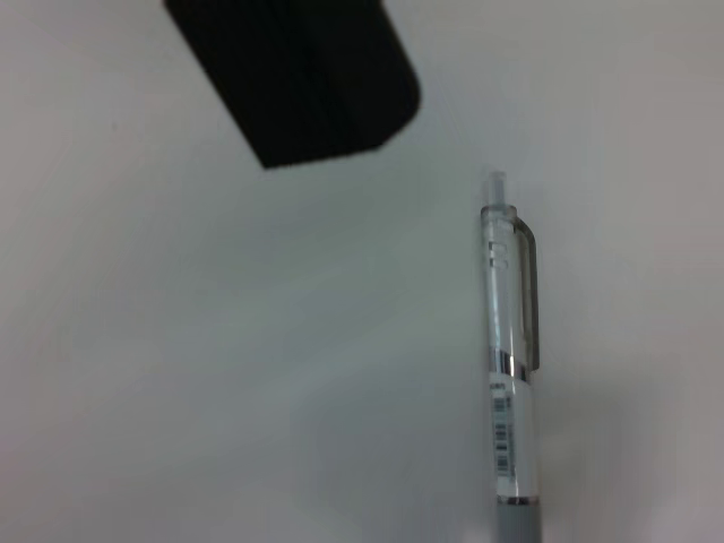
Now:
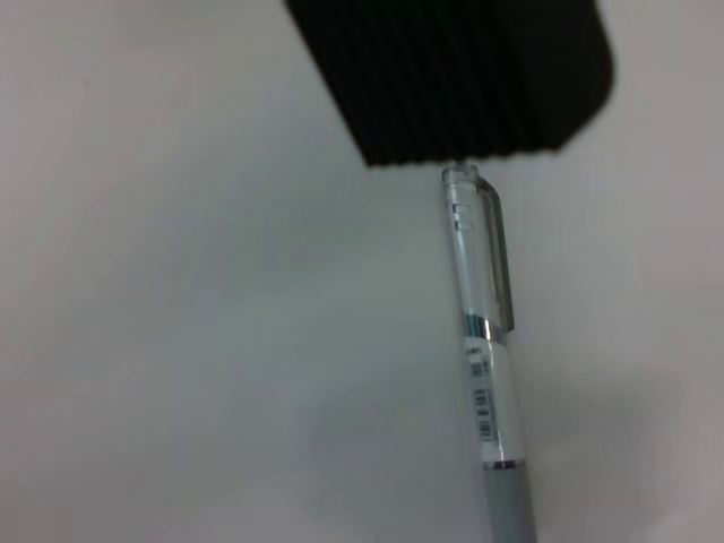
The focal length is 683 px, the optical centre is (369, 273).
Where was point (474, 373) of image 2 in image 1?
[496, 408]
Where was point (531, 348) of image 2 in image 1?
[553, 389]
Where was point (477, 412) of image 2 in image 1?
[496, 446]
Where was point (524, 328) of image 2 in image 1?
[548, 368]
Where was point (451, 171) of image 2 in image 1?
[491, 210]
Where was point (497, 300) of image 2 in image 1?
[524, 338]
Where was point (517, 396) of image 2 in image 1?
[537, 434]
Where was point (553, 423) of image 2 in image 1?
[570, 464]
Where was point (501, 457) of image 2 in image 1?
[516, 493]
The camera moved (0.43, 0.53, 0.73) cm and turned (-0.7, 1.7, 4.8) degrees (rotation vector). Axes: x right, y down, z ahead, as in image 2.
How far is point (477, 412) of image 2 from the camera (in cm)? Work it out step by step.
In image 1: (496, 446)
Lens distortion: small
Without the rotation = (496, 446) rotated by (0.7, -1.7, -4.8) degrees = (488, 426)
Shift in y = 426 - 412 = 14 px
Pixels from centre = 426 - 273 = 153 px
Depth = (focal length * move down - pixels from centre * move ahead) / shift = (683 * 0.53 - 153 * 0.73) / 14 = (361.99 - 111.69) / 14 = 250.3 / 14 = 17.9 cm
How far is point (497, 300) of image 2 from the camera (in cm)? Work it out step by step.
In image 1: (524, 338)
Lens distortion: small
Without the rotation = (524, 338) rotated by (0.7, -1.7, -4.8) degrees = (507, 317)
Shift in y = 317 - 300 = 17 px
Pixels from centre = 317 - 273 = 44 px
Depth = (focal length * move down - pixels from centre * move ahead) / shift = (683 * 0.53 - 44 * 0.73) / 17 = (361.99 - 32.12) / 17 = 329.87 / 17 = 19.4 cm
